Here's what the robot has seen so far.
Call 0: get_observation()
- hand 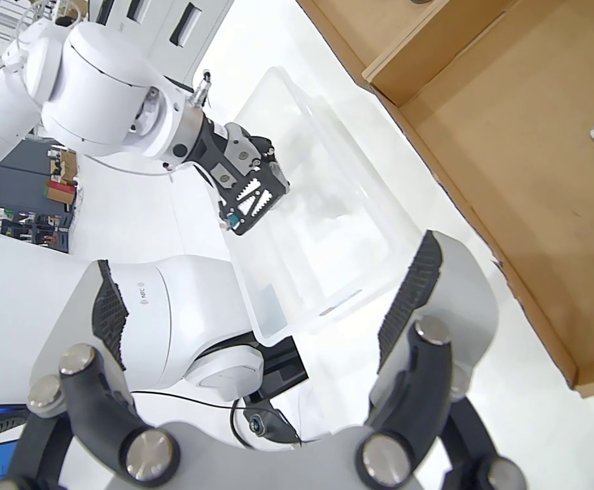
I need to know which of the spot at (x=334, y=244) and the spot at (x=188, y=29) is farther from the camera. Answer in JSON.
{"estimate": "spot at (x=188, y=29)"}
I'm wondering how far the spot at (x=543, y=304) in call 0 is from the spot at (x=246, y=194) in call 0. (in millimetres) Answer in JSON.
{"estimate_mm": 280}
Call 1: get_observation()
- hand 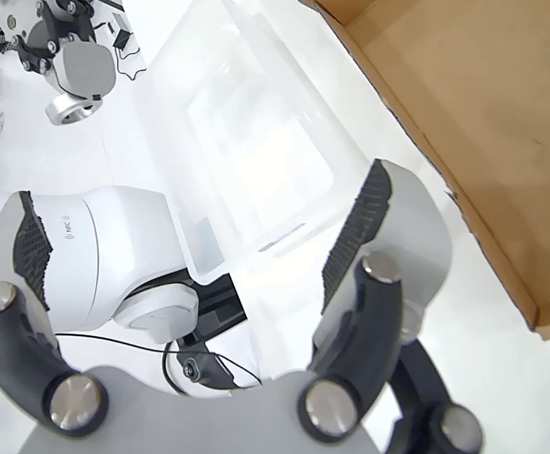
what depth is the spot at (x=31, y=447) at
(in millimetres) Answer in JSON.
{"estimate_mm": 51}
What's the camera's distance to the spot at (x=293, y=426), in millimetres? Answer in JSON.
{"estimate_mm": 62}
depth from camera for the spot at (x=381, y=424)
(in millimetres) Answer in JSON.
{"estimate_mm": 354}
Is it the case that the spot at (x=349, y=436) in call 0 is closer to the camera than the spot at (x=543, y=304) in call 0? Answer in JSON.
{"estimate": true}
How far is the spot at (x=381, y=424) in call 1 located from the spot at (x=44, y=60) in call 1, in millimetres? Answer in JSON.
{"estimate_mm": 446}
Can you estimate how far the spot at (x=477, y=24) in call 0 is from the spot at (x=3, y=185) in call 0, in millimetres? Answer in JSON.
{"estimate_mm": 4910}
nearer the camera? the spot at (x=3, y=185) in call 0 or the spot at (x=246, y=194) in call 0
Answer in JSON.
{"estimate": "spot at (x=246, y=194) in call 0"}
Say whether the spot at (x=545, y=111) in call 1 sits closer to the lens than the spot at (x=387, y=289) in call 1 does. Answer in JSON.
{"estimate": false}
